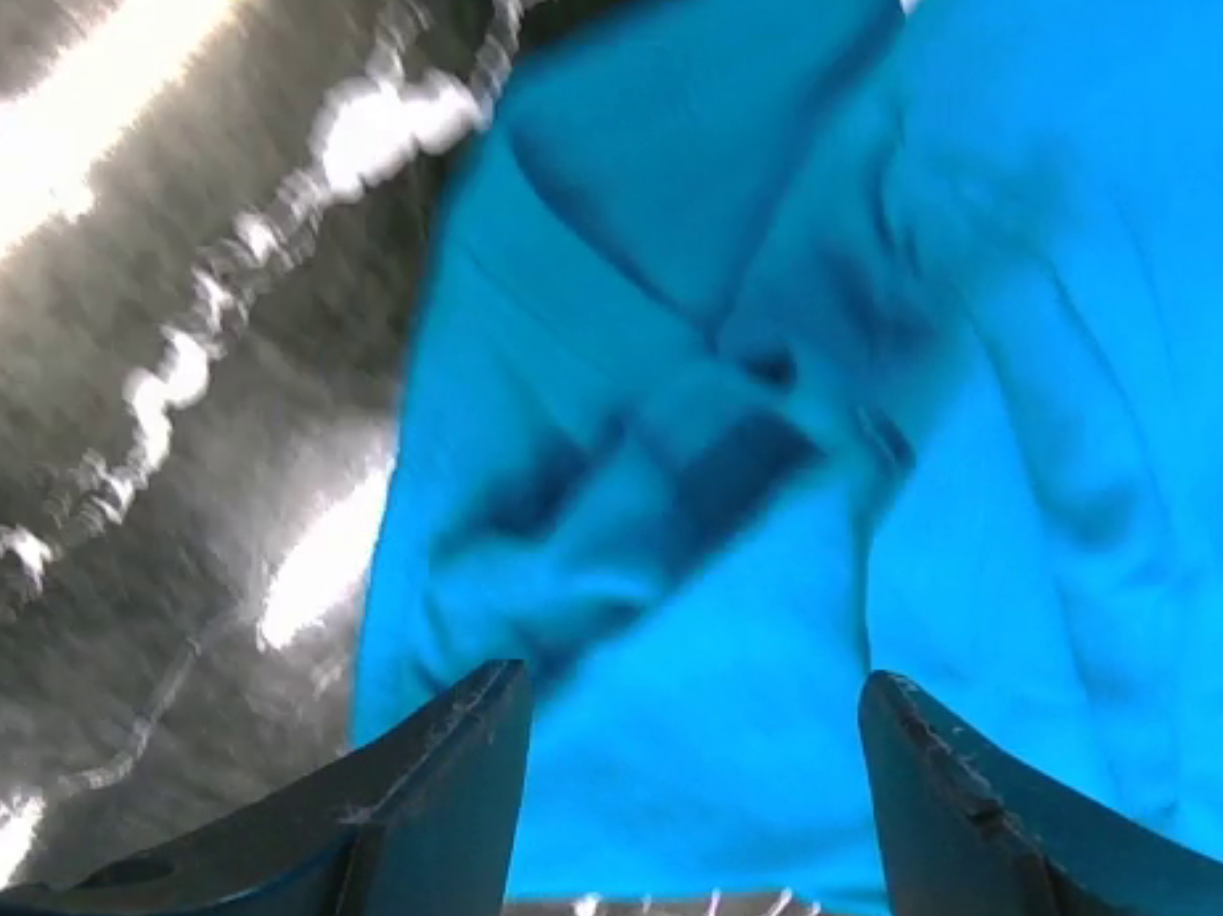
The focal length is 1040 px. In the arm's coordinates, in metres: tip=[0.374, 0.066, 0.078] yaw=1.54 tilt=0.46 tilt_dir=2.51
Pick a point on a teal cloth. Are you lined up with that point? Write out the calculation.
Teal cloth: pixel (1155, 242)
Where the gripper would land: (632, 558)
Gap right in the image ~ 0.107 m
Gap up in the image ~ 0.049 m
Image right, in the arm's axes = (cos(yaw), sin(yaw)) = (cos(1.54), sin(1.54)) = (0.031, 1.000)
Image up, in the arm's axes = (-sin(yaw), cos(yaw)) = (-1.000, 0.031)
Move = gap right * image right + gap up * image up = 0.107 * (0.031, 1.000) + 0.049 * (-1.000, 0.031) = (-0.046, 0.109) m
New position = tip + move = (0.374, 0.066) + (-0.046, 0.109) = (0.328, 0.175) m
Distance to move = sqrt((-0.046)**2 + 0.109**2) = 0.118 m
Lined up (within 0.02 m)? 0.118 >= 0.02, so no
